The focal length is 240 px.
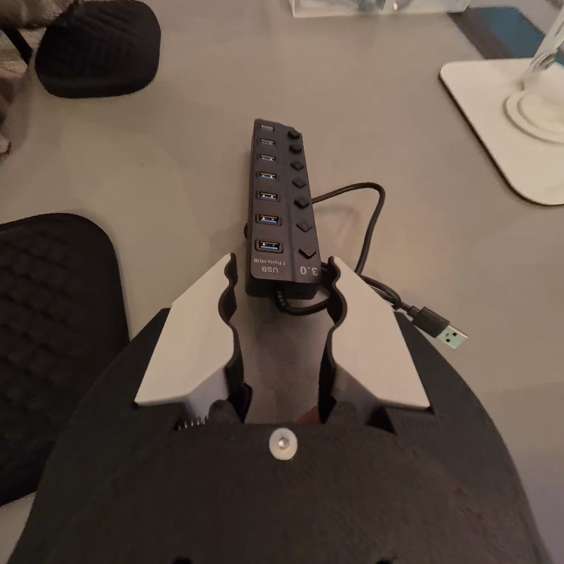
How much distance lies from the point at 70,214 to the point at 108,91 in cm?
17.4

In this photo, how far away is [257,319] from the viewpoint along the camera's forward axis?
175mm

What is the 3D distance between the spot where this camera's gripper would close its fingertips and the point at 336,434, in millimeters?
113

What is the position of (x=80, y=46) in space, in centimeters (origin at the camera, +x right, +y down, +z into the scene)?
(-23.2, -27.0, 27.2)

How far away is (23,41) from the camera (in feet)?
1.462

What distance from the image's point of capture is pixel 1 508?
0.426 feet

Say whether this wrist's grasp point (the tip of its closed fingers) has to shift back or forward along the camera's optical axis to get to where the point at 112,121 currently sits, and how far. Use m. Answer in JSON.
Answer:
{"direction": "forward", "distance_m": 0.099}

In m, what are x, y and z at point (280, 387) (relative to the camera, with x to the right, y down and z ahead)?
(-0.001, 0.070, 0.157)

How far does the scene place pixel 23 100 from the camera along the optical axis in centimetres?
26.0

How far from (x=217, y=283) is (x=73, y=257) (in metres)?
0.139

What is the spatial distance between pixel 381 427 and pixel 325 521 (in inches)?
1.13

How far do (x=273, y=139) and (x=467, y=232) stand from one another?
18.6cm

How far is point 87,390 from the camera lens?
13.8 cm

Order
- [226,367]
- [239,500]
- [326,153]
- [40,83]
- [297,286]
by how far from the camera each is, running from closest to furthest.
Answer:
[239,500] → [226,367] → [297,286] → [326,153] → [40,83]

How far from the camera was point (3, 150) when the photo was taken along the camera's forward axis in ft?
0.732

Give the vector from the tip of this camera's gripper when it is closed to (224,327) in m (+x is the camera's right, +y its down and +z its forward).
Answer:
(-0.020, 0.031, -0.069)

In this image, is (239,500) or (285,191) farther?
(285,191)

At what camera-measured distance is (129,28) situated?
292 millimetres

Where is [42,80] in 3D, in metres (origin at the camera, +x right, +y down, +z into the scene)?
(-0.258, -0.217, 0.254)

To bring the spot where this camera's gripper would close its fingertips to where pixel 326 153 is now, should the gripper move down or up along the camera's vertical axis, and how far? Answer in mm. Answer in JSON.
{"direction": "up", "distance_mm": 116}

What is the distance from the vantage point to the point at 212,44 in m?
0.312

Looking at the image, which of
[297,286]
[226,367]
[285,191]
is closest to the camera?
[226,367]

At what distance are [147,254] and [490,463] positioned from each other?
0.717 ft

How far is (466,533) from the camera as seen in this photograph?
39 mm

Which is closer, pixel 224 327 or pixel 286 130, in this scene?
pixel 224 327

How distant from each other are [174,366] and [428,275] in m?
0.195
